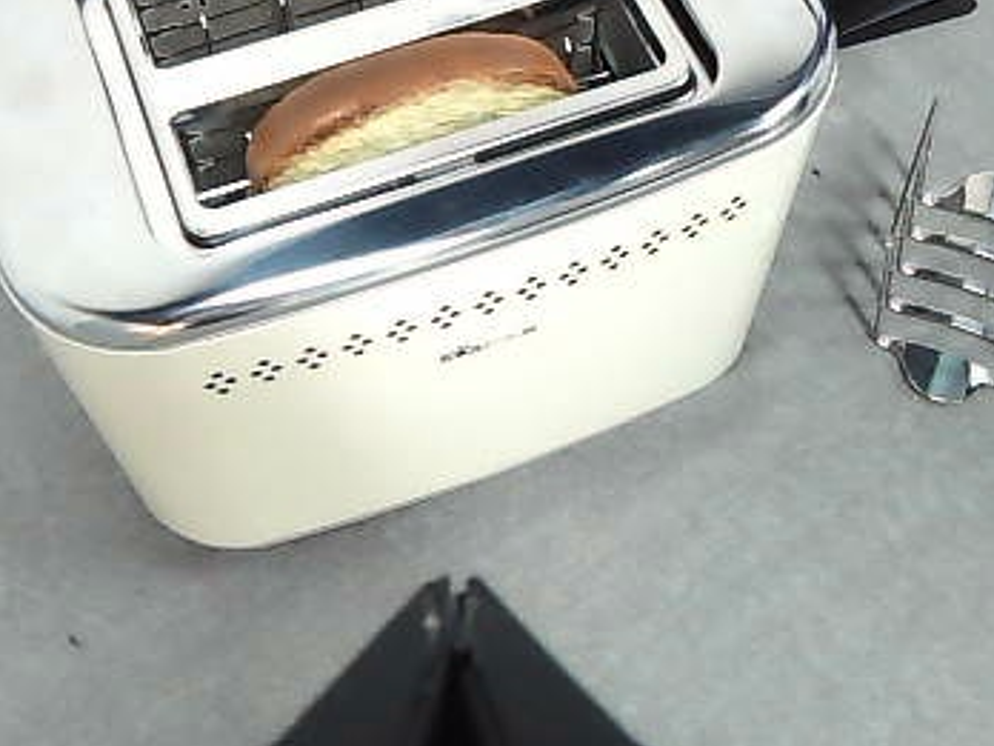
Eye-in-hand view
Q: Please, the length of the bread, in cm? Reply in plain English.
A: Best guess, 9.1cm.
